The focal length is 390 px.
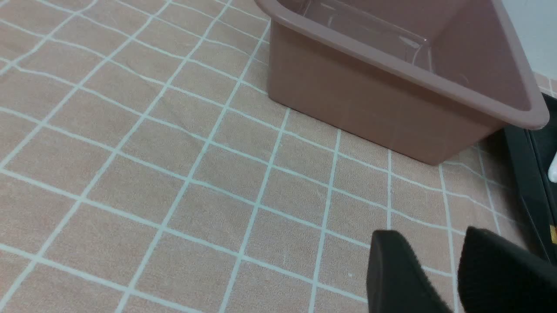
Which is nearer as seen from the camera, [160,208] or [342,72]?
[160,208]

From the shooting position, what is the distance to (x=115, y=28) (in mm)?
324

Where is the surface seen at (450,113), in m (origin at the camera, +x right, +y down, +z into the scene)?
(0.121, -0.034, 0.280)

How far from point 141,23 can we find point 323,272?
0.842 ft

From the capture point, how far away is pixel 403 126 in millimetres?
307

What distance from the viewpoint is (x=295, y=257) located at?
238mm

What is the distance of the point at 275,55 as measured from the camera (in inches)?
11.25

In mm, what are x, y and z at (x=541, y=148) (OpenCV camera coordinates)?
(273, -13, 413)

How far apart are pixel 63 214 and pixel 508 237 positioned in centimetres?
31.6

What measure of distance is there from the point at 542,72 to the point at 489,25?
0.661 ft

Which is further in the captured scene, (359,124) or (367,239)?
(359,124)

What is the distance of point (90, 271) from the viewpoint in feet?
0.642

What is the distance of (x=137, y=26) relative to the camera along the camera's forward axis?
0.336 meters

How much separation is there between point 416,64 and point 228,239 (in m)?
0.336

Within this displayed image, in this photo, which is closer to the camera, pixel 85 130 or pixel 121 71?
pixel 85 130

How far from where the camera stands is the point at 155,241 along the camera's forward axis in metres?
0.217

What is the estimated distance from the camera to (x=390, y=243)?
104 millimetres

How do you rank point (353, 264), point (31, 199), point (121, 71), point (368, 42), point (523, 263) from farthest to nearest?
point (368, 42), point (121, 71), point (353, 264), point (31, 199), point (523, 263)

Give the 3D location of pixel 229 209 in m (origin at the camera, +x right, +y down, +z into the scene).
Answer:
(-0.032, 0.030, 0.246)

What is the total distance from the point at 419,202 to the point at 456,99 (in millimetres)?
88

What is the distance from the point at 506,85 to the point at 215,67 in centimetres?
24.1

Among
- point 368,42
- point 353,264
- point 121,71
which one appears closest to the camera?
point 353,264

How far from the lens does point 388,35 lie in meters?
0.487
